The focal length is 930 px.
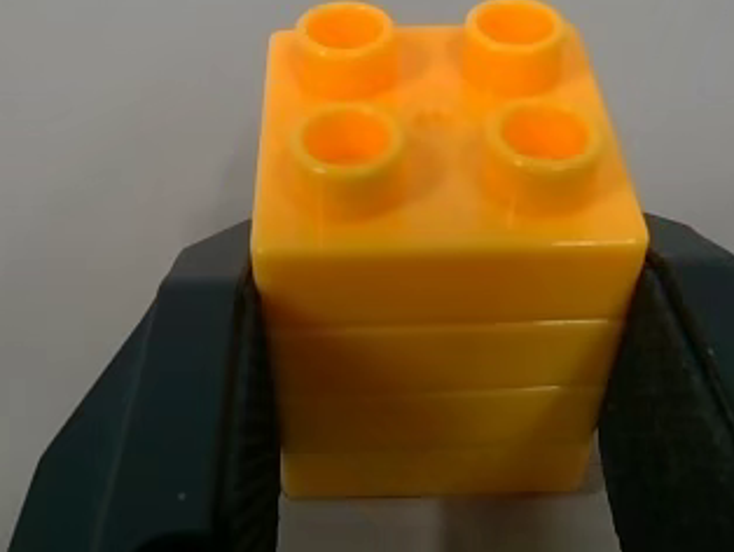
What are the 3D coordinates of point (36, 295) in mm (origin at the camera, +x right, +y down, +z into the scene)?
(-39, 2, 109)

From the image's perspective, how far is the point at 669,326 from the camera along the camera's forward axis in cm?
7.3

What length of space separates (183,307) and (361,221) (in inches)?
0.63

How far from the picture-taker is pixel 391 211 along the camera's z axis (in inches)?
3.04

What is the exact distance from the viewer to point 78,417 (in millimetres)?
70

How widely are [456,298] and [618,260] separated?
1.4 cm

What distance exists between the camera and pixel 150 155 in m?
0.129

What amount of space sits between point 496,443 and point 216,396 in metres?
0.038

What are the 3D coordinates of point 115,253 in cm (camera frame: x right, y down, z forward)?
(-3.1, -0.3, 11.3)

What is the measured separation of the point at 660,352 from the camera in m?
0.075

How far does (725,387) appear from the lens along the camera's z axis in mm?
66

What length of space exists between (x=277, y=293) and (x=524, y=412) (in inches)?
1.13

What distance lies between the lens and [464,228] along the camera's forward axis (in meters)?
0.076

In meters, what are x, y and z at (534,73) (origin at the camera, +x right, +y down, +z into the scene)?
(0.016, -0.019, 0.085)

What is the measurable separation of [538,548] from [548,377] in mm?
17

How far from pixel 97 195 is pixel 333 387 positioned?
5.3cm

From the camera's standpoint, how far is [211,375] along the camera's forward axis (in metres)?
0.068

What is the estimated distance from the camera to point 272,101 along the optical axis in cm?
8.6

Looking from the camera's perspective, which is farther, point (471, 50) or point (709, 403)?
point (471, 50)
